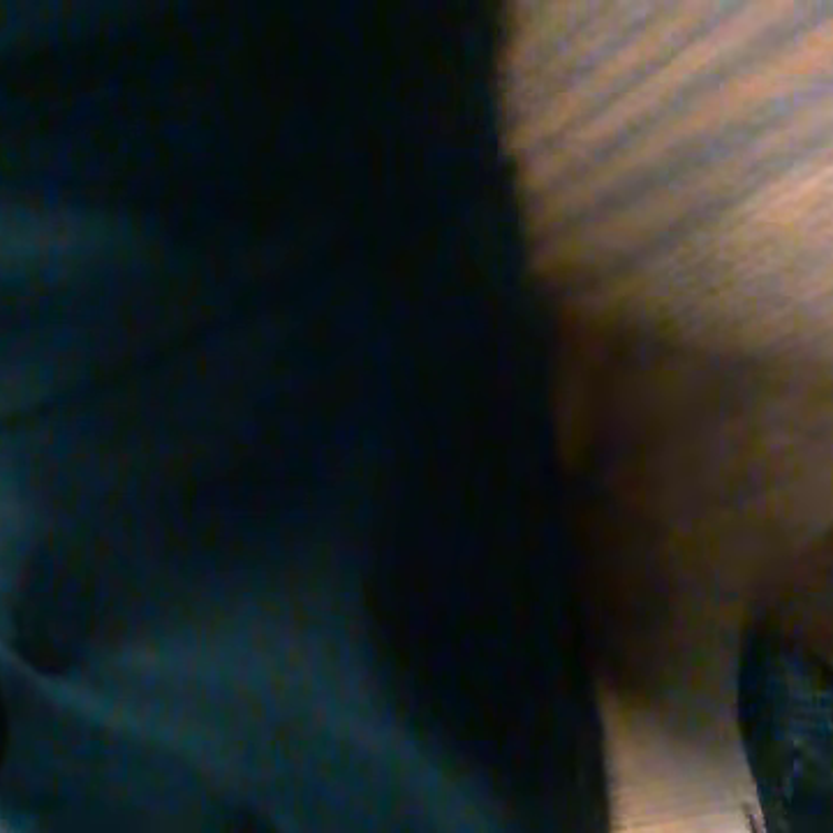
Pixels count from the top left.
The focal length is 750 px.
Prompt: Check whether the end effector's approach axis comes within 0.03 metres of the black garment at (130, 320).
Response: Nope

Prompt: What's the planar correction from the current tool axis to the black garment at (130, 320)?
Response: 0.023 metres to the left, 0.047 metres up

